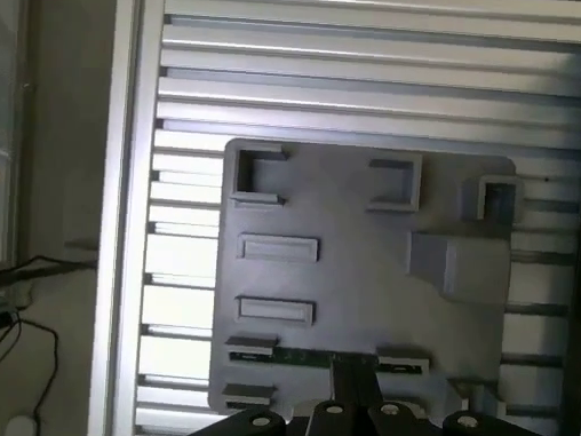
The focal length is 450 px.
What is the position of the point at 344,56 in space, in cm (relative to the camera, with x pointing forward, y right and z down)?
(34.6, 4.2, -12.3)

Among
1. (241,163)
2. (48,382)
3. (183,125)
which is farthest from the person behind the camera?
(48,382)

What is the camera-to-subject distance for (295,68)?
0.349m

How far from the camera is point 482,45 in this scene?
33.6 centimetres

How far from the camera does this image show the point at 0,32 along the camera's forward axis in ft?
3.750

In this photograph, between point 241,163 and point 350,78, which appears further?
point 350,78

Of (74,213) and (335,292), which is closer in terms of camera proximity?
(335,292)

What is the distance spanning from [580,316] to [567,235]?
0.061m

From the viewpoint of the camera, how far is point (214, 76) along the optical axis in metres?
0.356

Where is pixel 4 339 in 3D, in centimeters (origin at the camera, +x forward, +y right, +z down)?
(126.8, -79.0, 33.6)

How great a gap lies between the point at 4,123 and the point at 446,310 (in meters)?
1.170

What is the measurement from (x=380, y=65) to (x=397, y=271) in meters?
0.156

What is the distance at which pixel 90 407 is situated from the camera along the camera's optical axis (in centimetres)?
35.2

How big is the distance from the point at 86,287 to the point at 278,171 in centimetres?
107.3

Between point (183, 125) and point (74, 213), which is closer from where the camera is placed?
point (183, 125)

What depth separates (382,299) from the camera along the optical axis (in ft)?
1.076

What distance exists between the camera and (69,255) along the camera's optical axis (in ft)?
3.986

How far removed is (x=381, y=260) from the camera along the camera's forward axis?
0.329m

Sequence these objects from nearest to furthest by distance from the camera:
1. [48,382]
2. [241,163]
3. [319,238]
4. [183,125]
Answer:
[241,163], [319,238], [183,125], [48,382]

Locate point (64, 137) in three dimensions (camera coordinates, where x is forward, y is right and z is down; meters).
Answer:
(1.220, -0.590, -0.209)

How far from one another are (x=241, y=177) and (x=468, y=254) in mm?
172

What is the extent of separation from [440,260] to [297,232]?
14.3 centimetres

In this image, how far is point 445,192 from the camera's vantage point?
1.072ft
